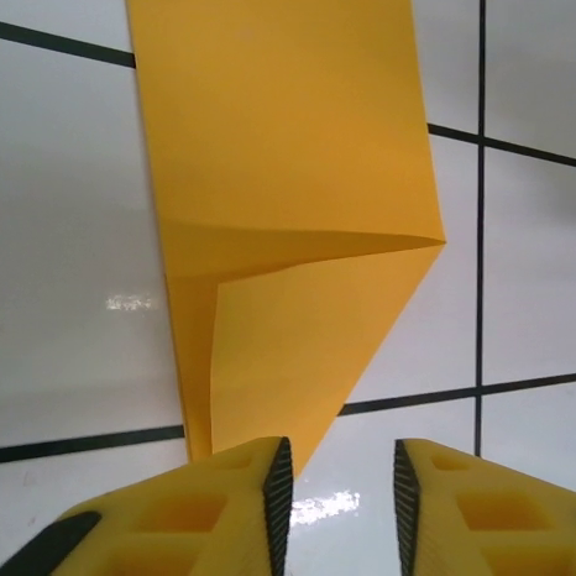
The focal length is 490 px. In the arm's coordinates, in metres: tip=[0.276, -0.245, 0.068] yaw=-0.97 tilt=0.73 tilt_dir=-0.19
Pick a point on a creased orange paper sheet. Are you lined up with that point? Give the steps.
Creased orange paper sheet: at (284, 124)
Where the gripper would land if lowered vertically: (235, 404)
Error right in the picture ≈ 0.015 m
Error up in the picture ≈ 0.084 m
Picture right, in the arm's axes = (cos(yaw), sin(yaw)) = (cos(-0.97), sin(-0.97)) = (0.565, -0.825)
Picture up, in the arm's axes = (-sin(yaw), cos(yaw)) = (0.825, 0.565)
Move = error right × picture right + error up × picture up = 0.015 × (0.565, -0.825) + 0.084 × (0.825, 0.565) = (0.078, 0.035) m
New position = tip + move = (0.276, -0.245) + (0.078, 0.035) = (0.354, -0.210) m
Length of the move = √(0.078² + 0.035²) = 0.085 m
Lined up (within 0.02 m)? 0.085 ≥ 0.02, so no
